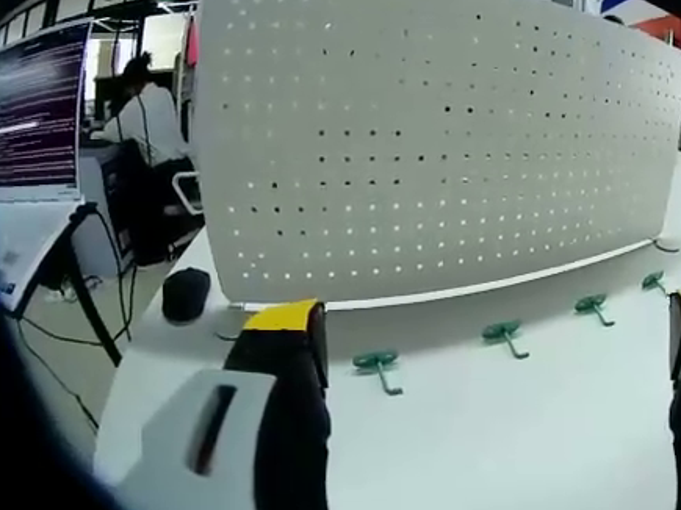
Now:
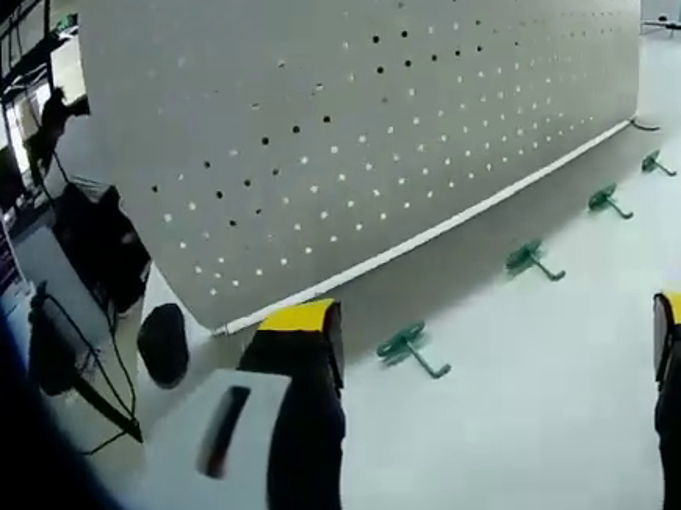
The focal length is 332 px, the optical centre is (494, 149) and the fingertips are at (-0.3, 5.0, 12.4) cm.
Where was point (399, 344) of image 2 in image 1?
[372, 362]
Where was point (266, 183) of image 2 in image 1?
[315, 215]
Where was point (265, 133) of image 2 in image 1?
[325, 178]
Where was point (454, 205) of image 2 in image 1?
[456, 279]
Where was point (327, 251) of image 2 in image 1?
[346, 280]
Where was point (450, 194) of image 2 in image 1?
[458, 268]
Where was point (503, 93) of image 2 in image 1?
[540, 195]
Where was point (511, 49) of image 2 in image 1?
[554, 157]
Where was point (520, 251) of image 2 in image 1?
[497, 327]
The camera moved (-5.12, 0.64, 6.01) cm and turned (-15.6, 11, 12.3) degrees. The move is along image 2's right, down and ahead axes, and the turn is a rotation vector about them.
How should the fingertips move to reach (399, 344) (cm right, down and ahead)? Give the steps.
In image 1: (372, 362)
Lens distortion: too large to triangulate
Depth: about 20.8 cm
Right of the camera: about -7.1 cm
Down from the camera: about 14.5 cm
Offset = (right, down, depth) - fingertips = (-7.1, 14.5, 20.8) - (-0.3, 5.0, 12.4) = (-6.8, 9.5, 8.4) cm
Between the fingers? no
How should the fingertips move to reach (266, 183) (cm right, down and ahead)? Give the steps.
In image 1: (315, 215)
Lens distortion: too large to triangulate
Depth: about 20.9 cm
Right of the camera: about -17.4 cm
Down from the camera: about 2.7 cm
Offset = (right, down, depth) - fingertips = (-17.4, 2.7, 20.9) - (-0.3, 5.0, 12.4) = (-17.1, -2.3, 8.5) cm
Between the fingers? no
